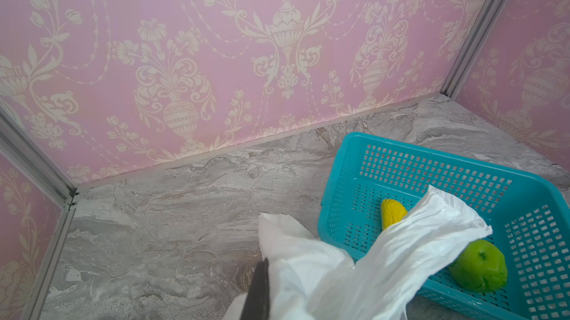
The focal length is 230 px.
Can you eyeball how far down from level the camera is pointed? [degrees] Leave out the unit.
46

